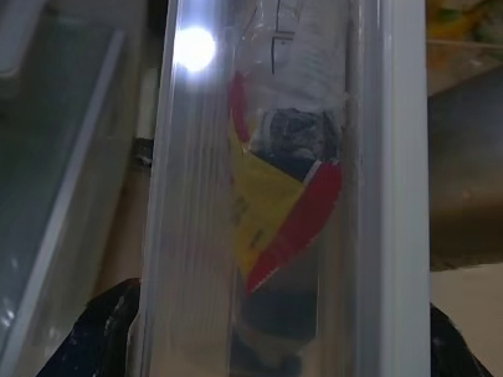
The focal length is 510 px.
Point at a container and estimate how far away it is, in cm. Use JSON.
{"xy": [318, 218], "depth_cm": 9.5}
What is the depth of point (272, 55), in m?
0.11
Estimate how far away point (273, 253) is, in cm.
9.8
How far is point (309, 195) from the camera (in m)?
0.10
